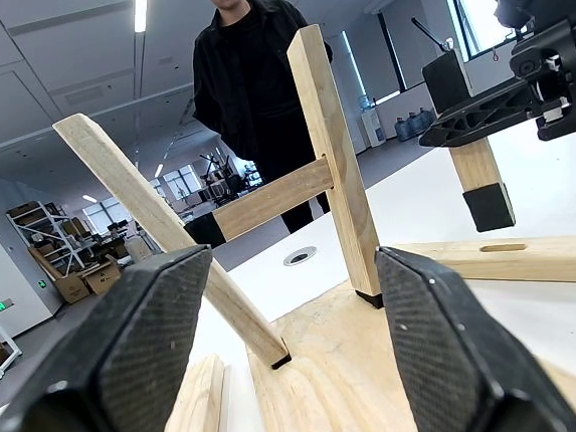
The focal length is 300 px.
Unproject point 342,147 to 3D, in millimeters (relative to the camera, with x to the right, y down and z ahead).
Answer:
(41, -51, 230)

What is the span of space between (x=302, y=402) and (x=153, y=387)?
0.130m

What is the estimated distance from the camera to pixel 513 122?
0.195 metres

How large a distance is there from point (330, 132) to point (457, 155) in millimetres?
98

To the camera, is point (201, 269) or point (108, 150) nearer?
point (201, 269)

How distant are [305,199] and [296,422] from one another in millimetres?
146

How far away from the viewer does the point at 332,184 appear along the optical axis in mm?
238

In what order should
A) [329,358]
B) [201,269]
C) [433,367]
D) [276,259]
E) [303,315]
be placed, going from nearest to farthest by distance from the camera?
[433,367] < [201,269] < [329,358] < [303,315] < [276,259]

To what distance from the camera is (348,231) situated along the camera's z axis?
0.775 ft

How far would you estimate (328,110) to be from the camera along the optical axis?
0.230m

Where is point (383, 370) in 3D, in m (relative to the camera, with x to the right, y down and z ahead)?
(0.054, 0.087, 0.164)

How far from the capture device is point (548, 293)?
203mm

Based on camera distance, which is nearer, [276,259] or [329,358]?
[329,358]

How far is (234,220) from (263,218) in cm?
2.1

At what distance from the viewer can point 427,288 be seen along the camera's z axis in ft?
0.211

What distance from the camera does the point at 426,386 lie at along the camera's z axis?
0.064 m

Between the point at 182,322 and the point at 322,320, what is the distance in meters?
0.176

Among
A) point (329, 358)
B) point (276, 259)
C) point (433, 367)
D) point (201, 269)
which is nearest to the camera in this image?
point (433, 367)

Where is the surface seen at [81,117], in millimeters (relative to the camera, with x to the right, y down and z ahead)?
(-126, -60, 198)

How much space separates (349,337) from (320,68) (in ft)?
0.639

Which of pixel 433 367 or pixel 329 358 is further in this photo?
pixel 329 358

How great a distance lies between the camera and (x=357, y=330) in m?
0.207

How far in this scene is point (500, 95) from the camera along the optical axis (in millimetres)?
196
